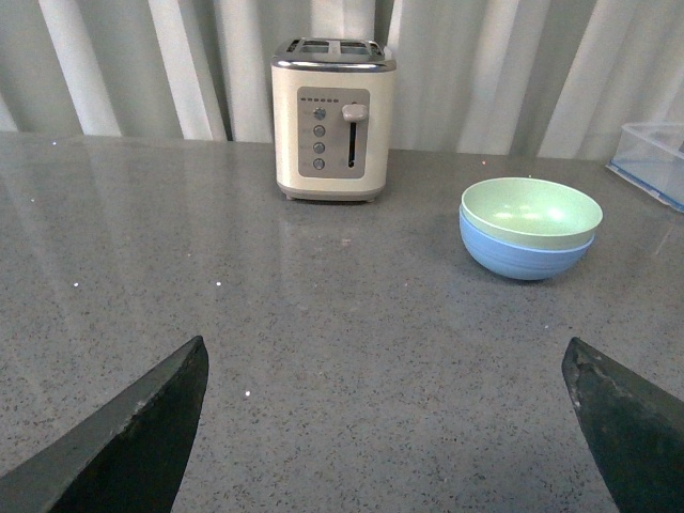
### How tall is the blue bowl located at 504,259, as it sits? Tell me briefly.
Its top is 4.9cm up.

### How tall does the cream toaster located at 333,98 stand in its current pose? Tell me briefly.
Its top is 19.1cm up.

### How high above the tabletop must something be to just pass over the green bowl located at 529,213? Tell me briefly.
It reaches 7.4cm.

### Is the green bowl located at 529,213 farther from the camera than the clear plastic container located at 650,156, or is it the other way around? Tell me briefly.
The farther one is the clear plastic container.

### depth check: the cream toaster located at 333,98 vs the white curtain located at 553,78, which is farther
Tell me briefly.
The white curtain is further.

